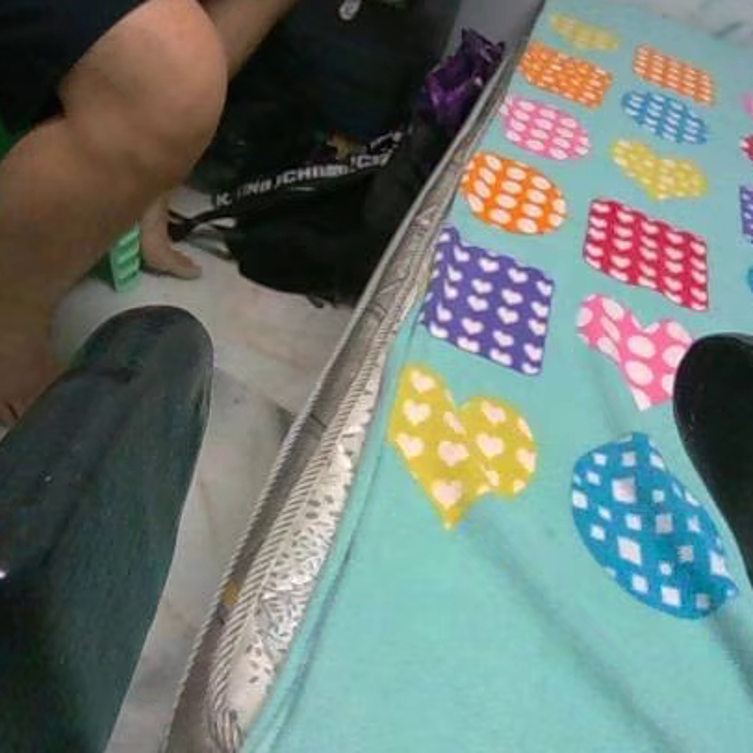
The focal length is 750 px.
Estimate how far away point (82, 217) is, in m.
0.641
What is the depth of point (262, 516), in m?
0.511
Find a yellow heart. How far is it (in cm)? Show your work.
Position in the image: (462, 455)
Opposite edges: (414, 366), (500, 496)
Size in the image = sqrt((500 - 414)**2 + (496 - 366)**2) = 156 px
Real size ~ 12.0 cm
Distance = focal length * real size / size in the image = 750 * 12.0 / 156 = 57.7 cm
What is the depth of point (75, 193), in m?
0.623
